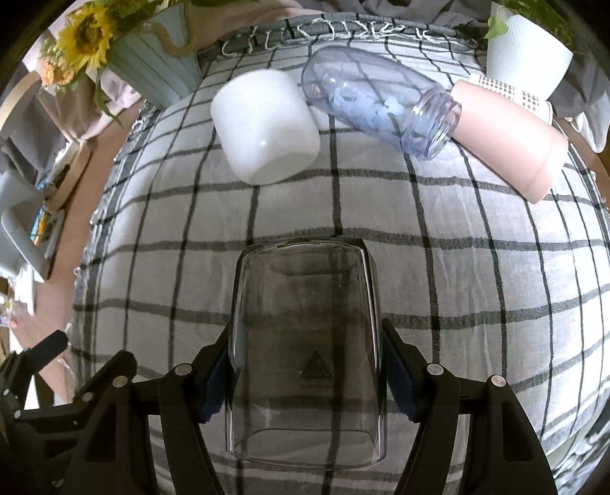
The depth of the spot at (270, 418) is 3.1 inches.
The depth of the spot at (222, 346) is 3.4 inches.
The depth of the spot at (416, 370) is 2.8 inches.
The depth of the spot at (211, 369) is 2.9 inches.
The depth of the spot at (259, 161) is 5.1 inches.
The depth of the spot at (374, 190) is 6.1 inches.
